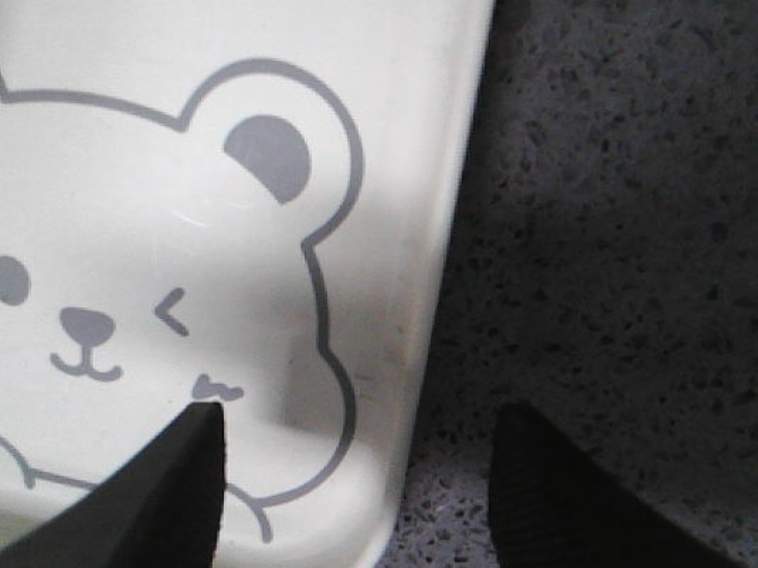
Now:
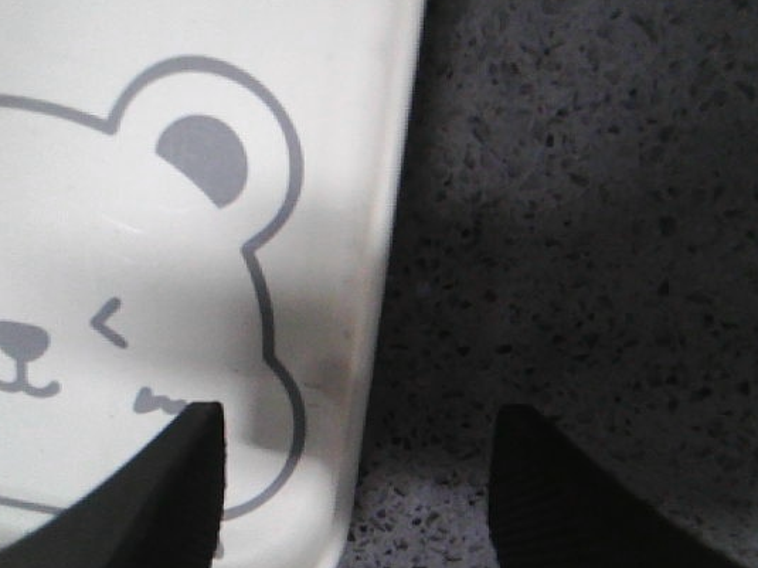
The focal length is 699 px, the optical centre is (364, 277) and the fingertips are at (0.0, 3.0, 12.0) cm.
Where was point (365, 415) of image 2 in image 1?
[417, 408]
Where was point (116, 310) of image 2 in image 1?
[179, 300]
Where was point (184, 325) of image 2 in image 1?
[242, 315]
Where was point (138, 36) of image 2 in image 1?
[211, 39]
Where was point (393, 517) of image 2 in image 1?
[437, 509]
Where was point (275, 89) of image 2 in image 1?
[340, 92]
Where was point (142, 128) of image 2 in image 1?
[211, 127]
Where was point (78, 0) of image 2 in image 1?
[155, 4]
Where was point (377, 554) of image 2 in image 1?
[420, 544]
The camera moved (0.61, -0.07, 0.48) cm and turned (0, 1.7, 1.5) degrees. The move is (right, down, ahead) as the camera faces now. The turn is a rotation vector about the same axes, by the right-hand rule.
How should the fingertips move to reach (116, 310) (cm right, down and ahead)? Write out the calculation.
Match in image 1: (179, 300)
Lens distortion: small
Corrected for the turn = (179, 300) rotated by (0, -1.7, -1.5) degrees = (157, 305)
Parallax in x = 157 - 116 = 41 px
Pixels from centre = 157 - 364 = -207 px
Depth = (focal length × move right - pixels from centre × move ahead) / parallax = (699 × 0.61 - (-207) × 0.48) / 41 = (426.39 - (-99.36)) / 41 = 525.75 / 41 = 12.8 cm
Right of the camera = (x - centre x) × depth / focal length = (116 - 364) × 12.8 / 699 = -4.5 cm
Down from the camera = (y - centre y) × depth / focal length = (310 - 277) × 12.8 / 699 = 0.6 cm
From the fingertips = (right, down, depth) - fingertips = (-4.5, 0.6, 12.8) - (0.0, 3.0, 12.0) = (-4.5, -2.4, 0.8) cm
Between the fingers? no
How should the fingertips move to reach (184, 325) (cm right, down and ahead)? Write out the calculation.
Match in image 1: (242, 315)
Lens distortion: small
Corrected for the turn = (242, 315) rotated by (0, -1.7, -1.5) degrees = (222, 319)
Parallax in x = 222 - 184 = 38 px
Pixels from centre = 222 - 364 = -142 px
Depth = (focal length × move right - pixels from centre × move ahead) / parallax = (699 × 0.61 - (-142) × 0.48) / 38 = (426.39 - (-68.16)) / 38 = 494.55 / 38 = 13.0 cm
Right of the camera = (x - centre x) × depth / focal length = (184 - 364) × 13.0 / 699 = -3.3 cm
Down from the camera = (y - centre y) × depth / focal length = (325 - 277) × 13.0 / 699 = 0.9 cm
From the fingertips = (right, down, depth) - fingertips = (-3.3, 0.9, 13.0) - (0.0, 3.0, 12.0) = (-3.3, -2.1, 1.0) cm
Between the fingers? no
